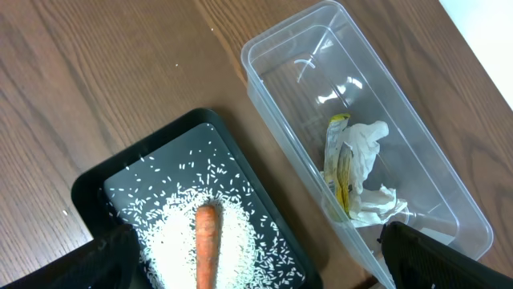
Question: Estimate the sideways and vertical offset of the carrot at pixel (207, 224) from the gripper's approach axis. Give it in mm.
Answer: Aligning the claw with the carrot at pixel (207, 224) in the gripper's own frame takes 60 millimeters left and 150 millimeters down.

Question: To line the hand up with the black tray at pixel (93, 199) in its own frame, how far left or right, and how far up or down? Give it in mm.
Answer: To center the black tray at pixel (93, 199) on the tool axis, the gripper moves 201 millimeters left and 127 millimeters down.

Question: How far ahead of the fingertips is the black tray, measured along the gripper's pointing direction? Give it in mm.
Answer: Depth-wise, along the approach, the black tray lies in front of the fingers by 183 millimeters.

